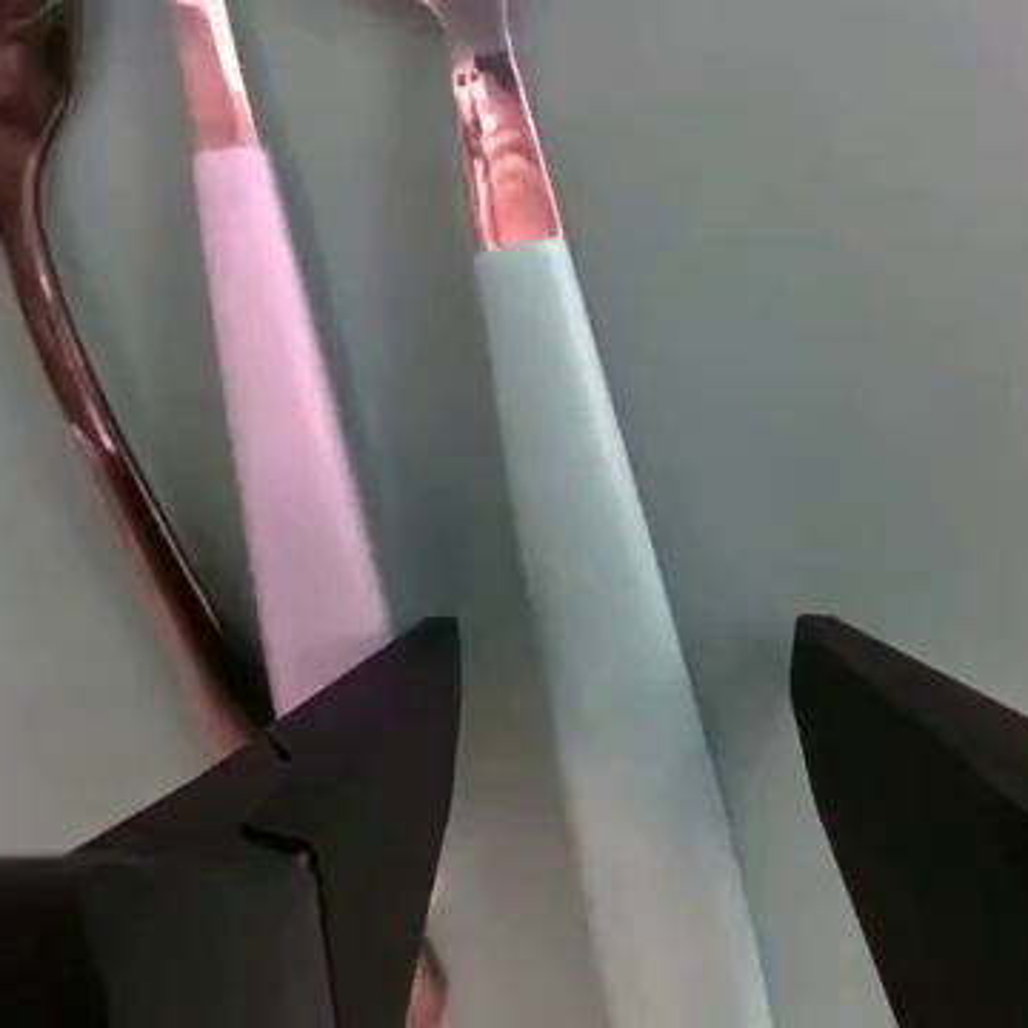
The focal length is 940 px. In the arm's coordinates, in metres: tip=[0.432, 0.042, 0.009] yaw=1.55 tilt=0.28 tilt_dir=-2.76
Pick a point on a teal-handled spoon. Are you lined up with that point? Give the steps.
Teal-handled spoon: at (581, 489)
Where the gripper would land: (653, 671)
Gap right in the picture ≈ -0.009 m
Gap up in the picture ≈ 0.021 m
Picture right, in the arm's axes = (cos(yaw), sin(yaw)) = (cos(1.55), sin(1.55)) = (0.021, 1.000)
Picture up, in the arm's axes = (-sin(yaw), cos(yaw)) = (-1.000, 0.021)
Move = gap right · picture right + gap up · picture up = -0.009 · (0.021, 1.000) + 0.021 · (-1.000, 0.021) = (-0.021, -0.009) m
Goal = tip + move = (0.432, 0.042) + (-0.021, -0.009) = (0.411, 0.033) m
Distance to move = √((-0.021)² + (-0.009)²) = 0.023 m
Lined up (within 0.02 m)? 0.023 ≥ 0.02, so no
